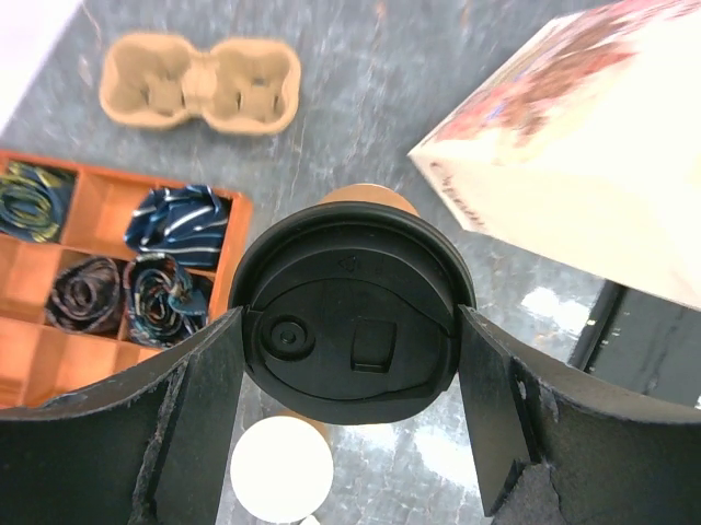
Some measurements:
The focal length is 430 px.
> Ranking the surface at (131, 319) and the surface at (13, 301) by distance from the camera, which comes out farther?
The surface at (13, 301)
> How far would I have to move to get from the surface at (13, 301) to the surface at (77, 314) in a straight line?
12.3cm
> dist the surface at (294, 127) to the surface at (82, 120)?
25.3cm
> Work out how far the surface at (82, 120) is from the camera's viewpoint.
50.4cm
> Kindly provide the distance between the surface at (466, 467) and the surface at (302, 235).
40.7cm
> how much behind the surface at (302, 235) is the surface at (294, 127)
35.3cm
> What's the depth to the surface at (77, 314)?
40.9cm
